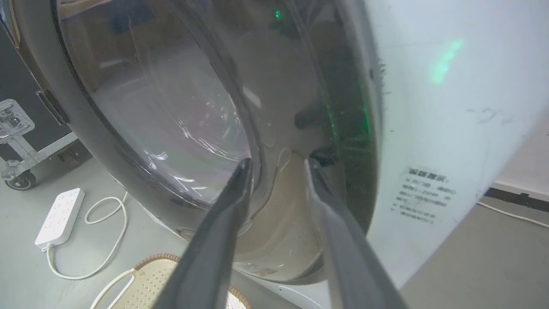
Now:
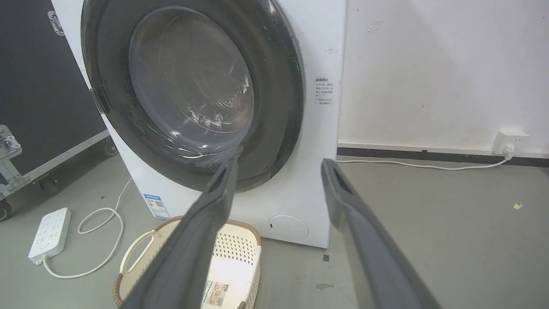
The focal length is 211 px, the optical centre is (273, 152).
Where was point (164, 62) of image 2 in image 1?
[125, 57]
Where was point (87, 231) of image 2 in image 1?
[93, 222]
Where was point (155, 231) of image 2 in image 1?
[135, 269]
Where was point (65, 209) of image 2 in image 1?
[78, 190]
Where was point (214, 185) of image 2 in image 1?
on the gripper
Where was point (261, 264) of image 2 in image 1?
out of view
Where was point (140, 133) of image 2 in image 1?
[110, 156]
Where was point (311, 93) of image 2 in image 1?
[386, 190]
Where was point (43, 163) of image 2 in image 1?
[59, 137]
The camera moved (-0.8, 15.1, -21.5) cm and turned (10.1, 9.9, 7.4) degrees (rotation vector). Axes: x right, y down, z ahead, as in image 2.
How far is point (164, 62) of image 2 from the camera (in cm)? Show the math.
Match in image 1: (125, 57)
Lens distortion: small
Corrected for the turn = (125, 57) rotated by (-10.1, -9.9, -7.4) degrees = (64, 112)
Parallax in x = 64 − 164 = -100 px
Pixels from centre = 64 − 273 = -209 px
Depth = (focal length × move right − pixels from centre × move ahead) ÷ parallax = (211 × (-0.8) − (-209) × (-21.5)) ÷ (-100) = (-168.8 − 4493.5) ÷ (-100) = -4662.3 ÷ (-100) = 46.6 cm
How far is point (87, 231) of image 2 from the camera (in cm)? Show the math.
Match in image 1: (93, 222)
Lens distortion: too large to triangulate
Estimated depth ≈ 76.3 cm
